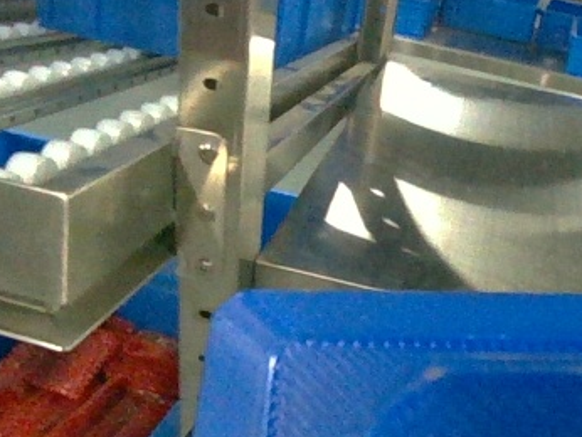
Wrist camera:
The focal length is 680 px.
Question: If I'm looking through this camera, how far away is pixel 471,116?
Answer: 921 mm

Question: Which is at less depth: pixel 517,202 or pixel 443,273?
Answer: pixel 443,273

Question: Of pixel 449,232 and pixel 552,414, which is a longer way from the camera?
Answer: pixel 449,232

